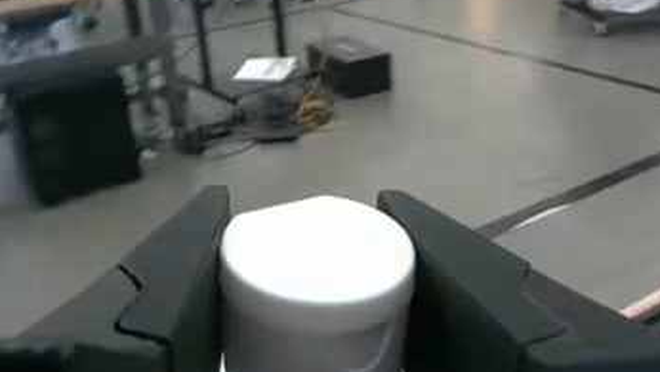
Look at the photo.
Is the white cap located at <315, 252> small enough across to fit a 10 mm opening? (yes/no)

no

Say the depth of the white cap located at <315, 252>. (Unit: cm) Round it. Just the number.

9

